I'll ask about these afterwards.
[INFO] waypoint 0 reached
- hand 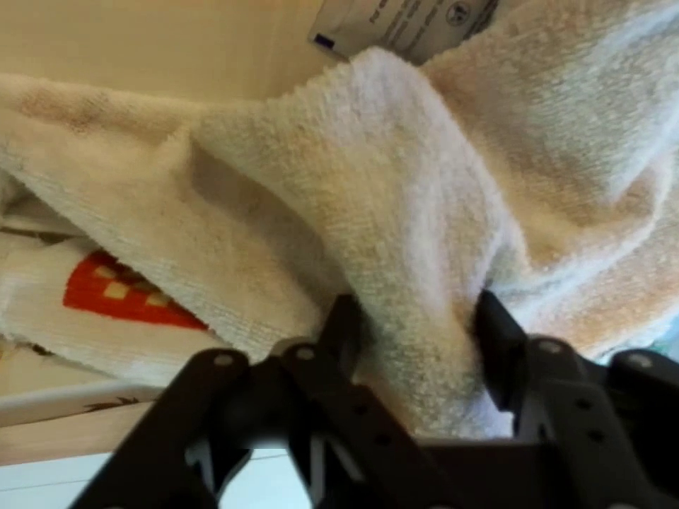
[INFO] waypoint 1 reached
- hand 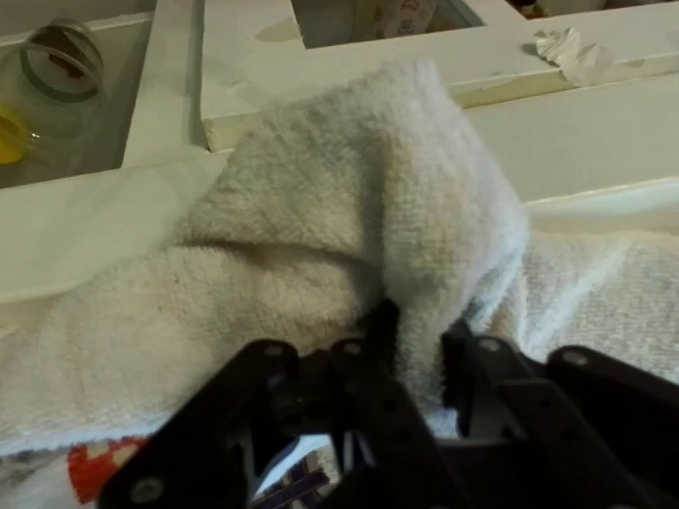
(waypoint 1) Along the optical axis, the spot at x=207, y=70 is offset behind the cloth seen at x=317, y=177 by 5.5in.
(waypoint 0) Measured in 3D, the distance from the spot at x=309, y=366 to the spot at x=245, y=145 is 2.6in.
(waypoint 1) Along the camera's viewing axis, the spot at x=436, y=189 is 5.4in out.
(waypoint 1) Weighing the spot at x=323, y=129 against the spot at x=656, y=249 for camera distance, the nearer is the spot at x=323, y=129.
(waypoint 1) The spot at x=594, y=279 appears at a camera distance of 6.8in.
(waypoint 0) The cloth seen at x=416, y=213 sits 5.8in from the camera.
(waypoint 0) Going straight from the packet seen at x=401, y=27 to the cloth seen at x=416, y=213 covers 3.4in.
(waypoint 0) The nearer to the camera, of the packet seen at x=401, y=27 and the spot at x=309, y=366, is the spot at x=309, y=366.
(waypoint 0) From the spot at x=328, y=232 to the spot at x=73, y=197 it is 3.2in.
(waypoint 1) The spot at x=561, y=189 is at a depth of 6.9in.
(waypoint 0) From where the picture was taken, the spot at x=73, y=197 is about 6.3in away.
